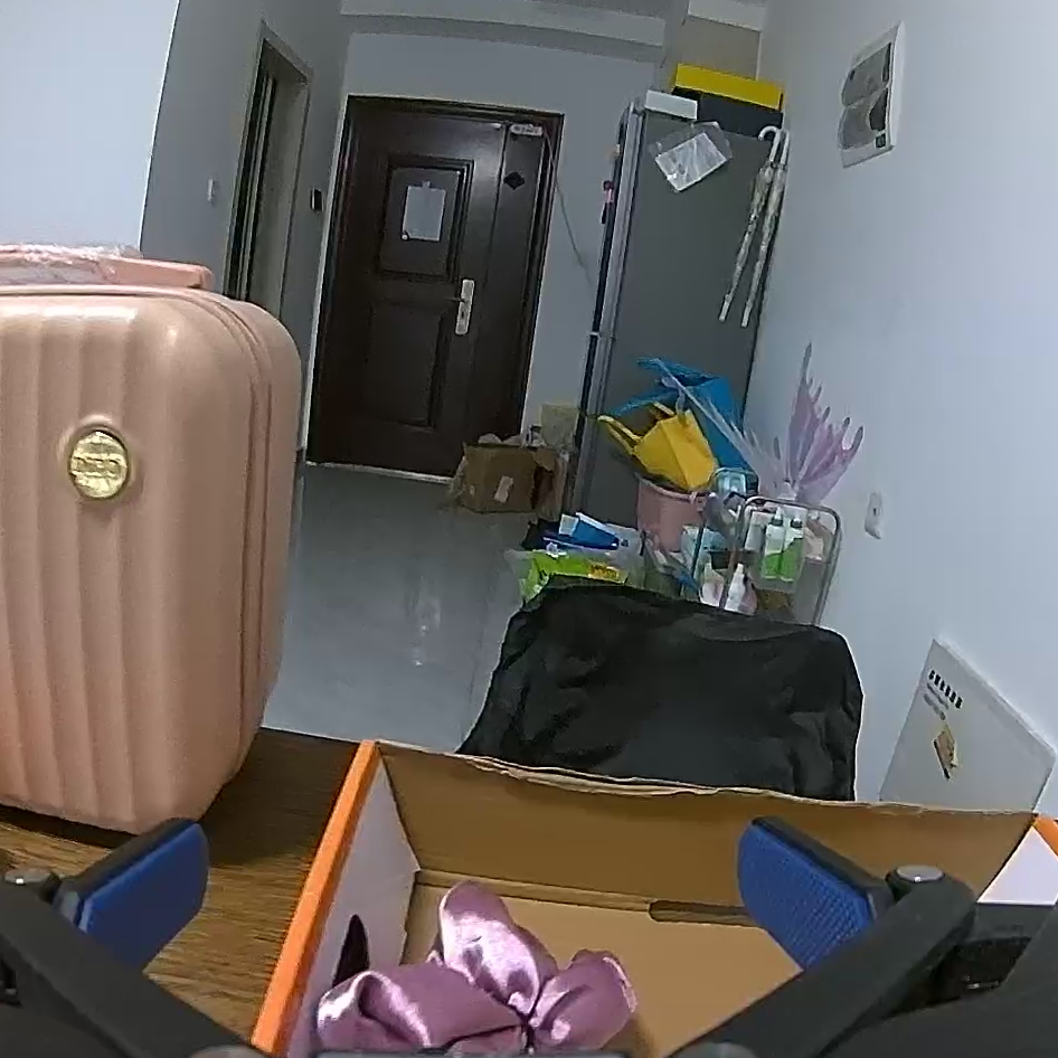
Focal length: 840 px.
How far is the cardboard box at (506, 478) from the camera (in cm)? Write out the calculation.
Real size ~ 33.4 cm
Edges: (503, 512), (510, 446)
Size in pixels = sqrt((510 - 503)**2 + (512 - 446)**2) = 66 px
Depth = focal length * real size / size in pixels = 840 * 33.4 / 66 = 425.1 cm
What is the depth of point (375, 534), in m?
3.621
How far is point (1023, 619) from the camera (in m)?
1.064
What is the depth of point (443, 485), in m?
4.457
